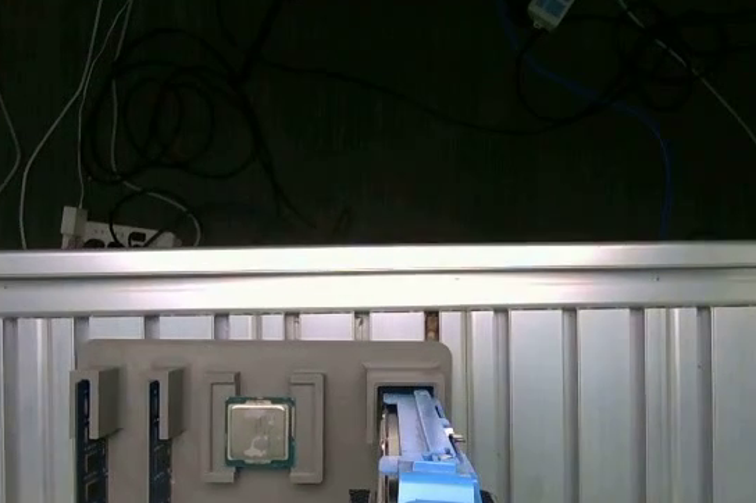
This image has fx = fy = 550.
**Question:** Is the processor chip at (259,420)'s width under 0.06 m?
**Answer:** yes

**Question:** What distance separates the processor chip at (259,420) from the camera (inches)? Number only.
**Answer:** 11.5

